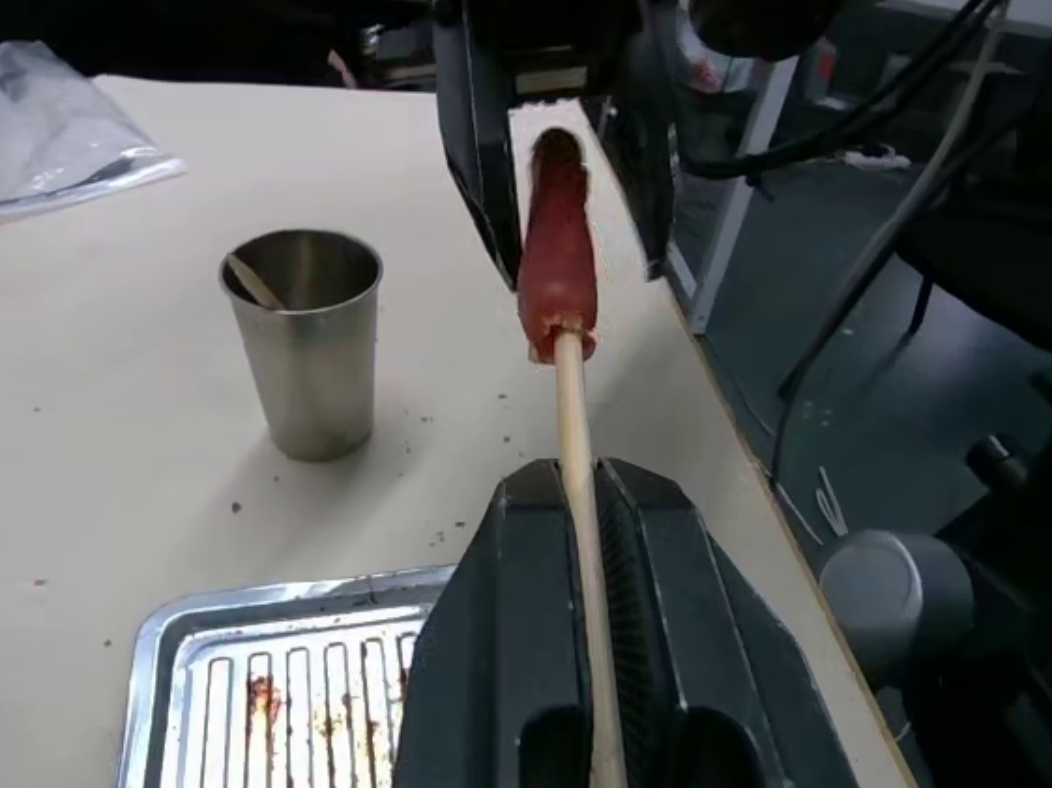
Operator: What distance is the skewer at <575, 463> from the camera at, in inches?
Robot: 3.8 in, roughly.
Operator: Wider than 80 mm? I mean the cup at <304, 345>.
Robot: Nope
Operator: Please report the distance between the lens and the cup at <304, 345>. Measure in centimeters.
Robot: I'd estimate 26.9 cm.
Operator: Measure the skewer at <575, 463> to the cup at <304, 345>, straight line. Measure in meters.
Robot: The distance is about 0.197 m.
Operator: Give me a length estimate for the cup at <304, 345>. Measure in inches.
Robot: It measures roughly 3.6 in.
